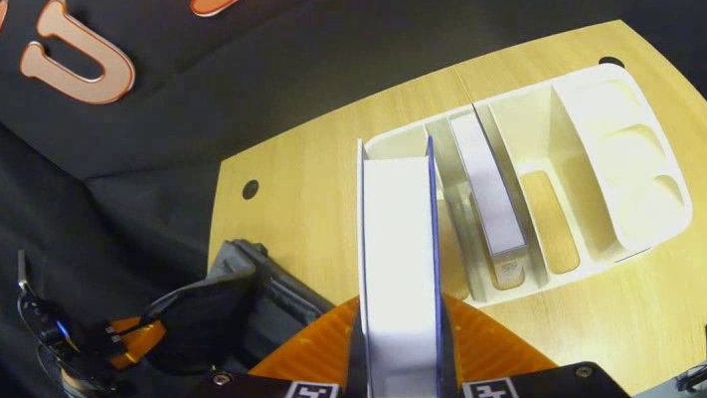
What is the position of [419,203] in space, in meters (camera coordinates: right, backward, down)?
(0.029, -0.139, 0.002)

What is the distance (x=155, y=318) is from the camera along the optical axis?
359mm

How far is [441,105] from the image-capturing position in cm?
58.5

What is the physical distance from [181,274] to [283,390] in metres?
1.129

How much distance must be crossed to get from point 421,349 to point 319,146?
0.633 metres

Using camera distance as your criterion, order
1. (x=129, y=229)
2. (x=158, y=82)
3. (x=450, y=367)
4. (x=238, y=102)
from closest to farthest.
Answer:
(x=450, y=367) < (x=158, y=82) < (x=238, y=102) < (x=129, y=229)

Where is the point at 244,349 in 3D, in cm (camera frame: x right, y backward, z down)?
(-23.5, -56.8, 35.6)

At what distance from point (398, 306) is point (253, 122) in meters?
0.702

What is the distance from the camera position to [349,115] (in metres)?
0.702

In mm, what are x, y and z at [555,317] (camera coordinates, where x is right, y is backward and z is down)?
(270, -349, 197)

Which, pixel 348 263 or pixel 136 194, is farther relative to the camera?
pixel 136 194

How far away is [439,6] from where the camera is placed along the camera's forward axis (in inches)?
17.06

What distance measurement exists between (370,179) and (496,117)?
27.6cm

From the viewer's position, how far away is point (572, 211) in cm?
38.1

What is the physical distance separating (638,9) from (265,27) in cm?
80.6

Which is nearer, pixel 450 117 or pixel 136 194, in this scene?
pixel 450 117

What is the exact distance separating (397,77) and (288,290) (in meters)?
0.532

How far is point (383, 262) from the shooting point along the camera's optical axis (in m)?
0.135

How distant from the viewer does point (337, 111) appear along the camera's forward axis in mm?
731

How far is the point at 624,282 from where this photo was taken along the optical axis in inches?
12.11

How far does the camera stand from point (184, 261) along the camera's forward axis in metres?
0.976

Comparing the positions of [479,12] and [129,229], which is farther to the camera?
[129,229]

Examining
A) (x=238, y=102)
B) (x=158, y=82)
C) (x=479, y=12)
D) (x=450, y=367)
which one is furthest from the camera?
(x=238, y=102)
